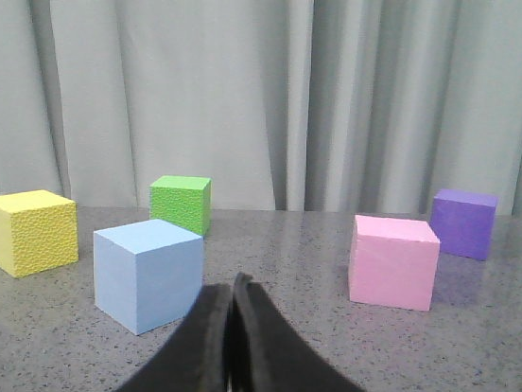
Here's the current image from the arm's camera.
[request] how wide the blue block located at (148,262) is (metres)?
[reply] 0.082 m.
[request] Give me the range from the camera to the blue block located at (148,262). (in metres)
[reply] 0.319 m.
